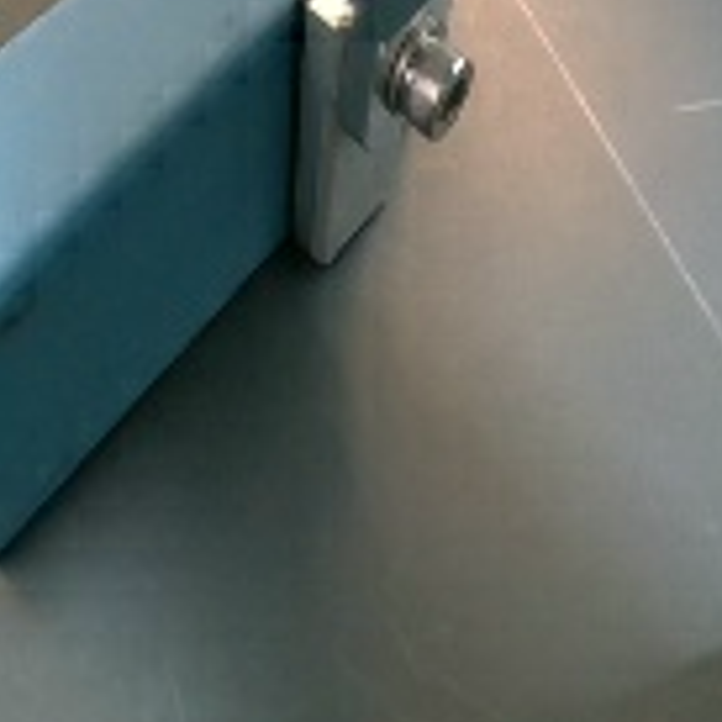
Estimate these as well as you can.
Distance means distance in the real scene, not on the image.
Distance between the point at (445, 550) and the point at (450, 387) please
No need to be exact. 2 centimetres.
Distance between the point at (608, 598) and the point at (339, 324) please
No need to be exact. 5 centimetres.
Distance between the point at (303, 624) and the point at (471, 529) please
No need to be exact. 3 centimetres.
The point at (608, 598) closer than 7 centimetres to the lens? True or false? False.
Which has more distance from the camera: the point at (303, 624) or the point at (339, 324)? The point at (339, 324).
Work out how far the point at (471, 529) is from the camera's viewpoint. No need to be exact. 13 centimetres.
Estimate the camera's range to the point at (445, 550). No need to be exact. 12 centimetres.
